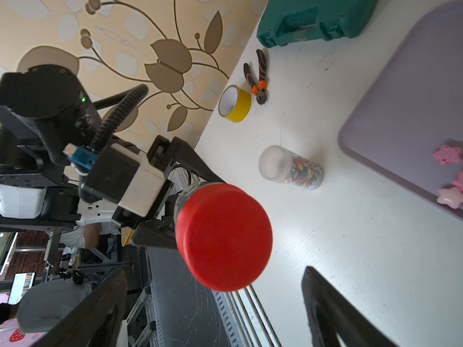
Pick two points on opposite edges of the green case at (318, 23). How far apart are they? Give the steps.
Physical span: about 23.2 cm
Opposite edges: (259, 23), (366, 23)
Span in the image = 366 - 259 = 107 px
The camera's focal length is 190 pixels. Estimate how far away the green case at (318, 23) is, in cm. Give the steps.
Distance from the camera = focal length * physical span / span in the image = 190 * 23.2 / 107 = 41.2 cm
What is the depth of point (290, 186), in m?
0.407
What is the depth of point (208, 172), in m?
0.219
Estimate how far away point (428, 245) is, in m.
0.244
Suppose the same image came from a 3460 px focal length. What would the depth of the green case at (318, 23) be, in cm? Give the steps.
Distance from the camera = focal length * physical span / span in the image = 3460 * 23.2 / 107 = 750.2 cm
